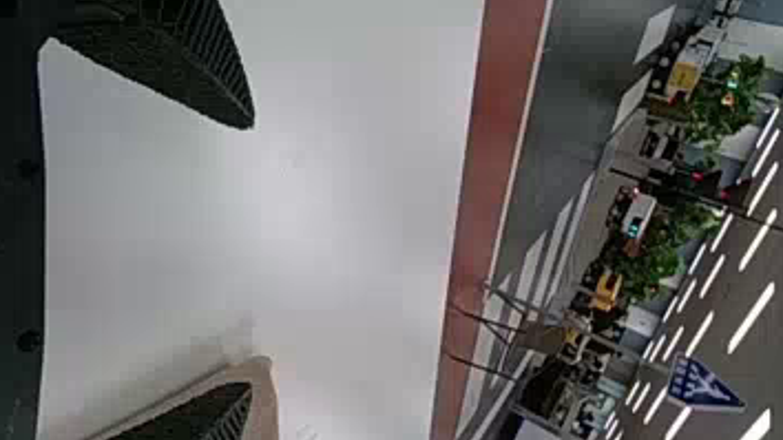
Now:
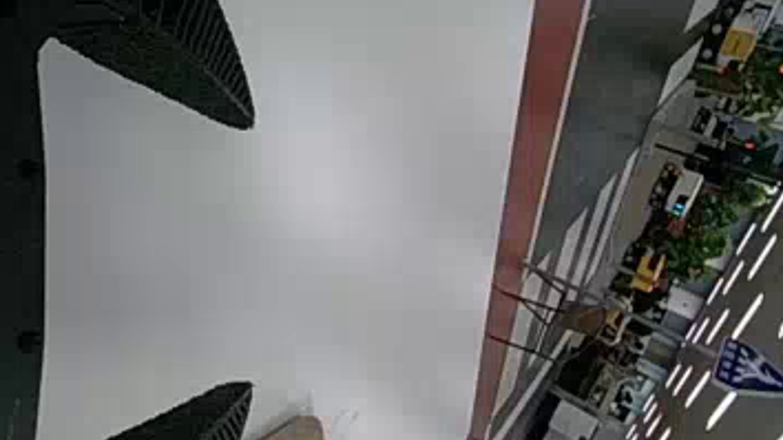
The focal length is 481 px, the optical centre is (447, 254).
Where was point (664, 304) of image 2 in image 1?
[623, 322]
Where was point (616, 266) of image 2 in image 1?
[575, 286]
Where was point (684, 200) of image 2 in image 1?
[638, 222]
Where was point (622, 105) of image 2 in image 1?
[578, 131]
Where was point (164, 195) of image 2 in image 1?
[141, 237]
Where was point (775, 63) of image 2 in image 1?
[717, 94]
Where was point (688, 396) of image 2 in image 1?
[647, 413]
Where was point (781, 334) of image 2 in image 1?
[730, 351]
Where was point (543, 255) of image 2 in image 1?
[503, 276]
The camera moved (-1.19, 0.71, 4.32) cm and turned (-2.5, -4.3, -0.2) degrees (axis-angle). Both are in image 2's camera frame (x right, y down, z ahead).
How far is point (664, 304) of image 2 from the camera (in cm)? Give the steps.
Match in image 1: (623, 322)
Lens distortion: small
With the camera's turn undone = (623, 322) rotated by (2.5, 4.3, 0.2) degrees = (664, 303)
Disparity in y = 303 − 304 = -1 px, too small to triangulate
Depth ≈ 894.9 cm
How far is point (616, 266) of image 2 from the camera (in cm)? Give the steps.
Match in image 1: (575, 286)
Lens distortion: small
With the camera's turn undone = (575, 286) rotated by (2.5, 4.3, 0.2) degrees = (614, 266)
Disparity in x = 614 − 616 = -2 px, too small to triangulate
Depth ≈ 790.3 cm
